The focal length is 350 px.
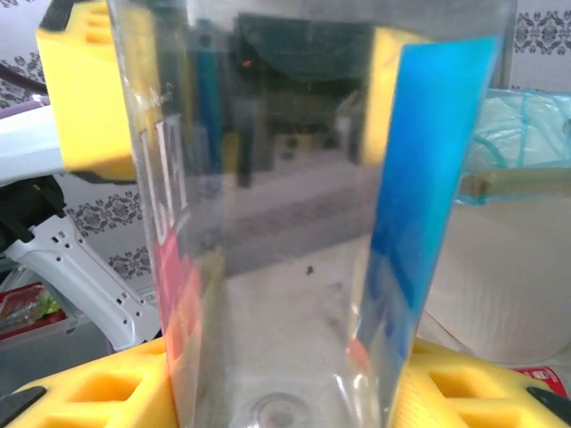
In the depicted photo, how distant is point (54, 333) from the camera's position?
29.05 inches

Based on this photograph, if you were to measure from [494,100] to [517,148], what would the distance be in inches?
3.23

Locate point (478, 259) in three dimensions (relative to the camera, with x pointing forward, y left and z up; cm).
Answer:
(39.6, -21.9, -4.8)

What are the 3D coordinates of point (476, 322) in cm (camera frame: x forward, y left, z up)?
(45.8, -25.2, -13.8)

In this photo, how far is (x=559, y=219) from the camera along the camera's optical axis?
33.4cm

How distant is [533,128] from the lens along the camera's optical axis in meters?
0.505

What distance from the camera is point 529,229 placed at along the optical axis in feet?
1.138

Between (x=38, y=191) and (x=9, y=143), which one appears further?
(x=38, y=191)

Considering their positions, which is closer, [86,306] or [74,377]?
[74,377]

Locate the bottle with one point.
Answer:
[285, 223]

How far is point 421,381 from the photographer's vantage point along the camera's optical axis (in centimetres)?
6.6

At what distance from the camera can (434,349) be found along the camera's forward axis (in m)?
0.079

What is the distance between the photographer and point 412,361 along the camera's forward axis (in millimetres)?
73

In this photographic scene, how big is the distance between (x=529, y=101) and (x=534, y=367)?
0.356 meters

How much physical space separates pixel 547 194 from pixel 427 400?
335mm

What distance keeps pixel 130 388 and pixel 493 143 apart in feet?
2.005

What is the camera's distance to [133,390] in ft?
0.231

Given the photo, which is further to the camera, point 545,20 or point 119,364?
point 545,20
